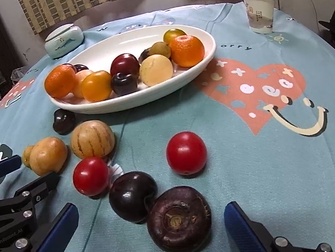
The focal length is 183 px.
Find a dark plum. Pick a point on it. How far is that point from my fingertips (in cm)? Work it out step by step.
Where the fingertips would meet: at (153, 203), depth ≈ 12.9 cm
Dark plum: at (133, 196), depth ≈ 11.5 cm
Ahead = object depth − fingertip depth = 11.5 − 12.9 = -1.4 cm
Right of the fingertips ≈ -1.3 cm
Down from the fingertips ≈ -0.8 cm
Straight-line distance = √(ahead² + right² + down²) = √((-1.4)² + (-1.3)² + (-0.8)²) = 2.1 cm
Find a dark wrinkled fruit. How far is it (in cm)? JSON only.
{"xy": [180, 220], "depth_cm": 10.2}
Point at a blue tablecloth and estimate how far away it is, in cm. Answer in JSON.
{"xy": [243, 167], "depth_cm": 12.9}
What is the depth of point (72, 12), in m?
0.864
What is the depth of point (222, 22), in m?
0.329
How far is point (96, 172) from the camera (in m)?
0.135
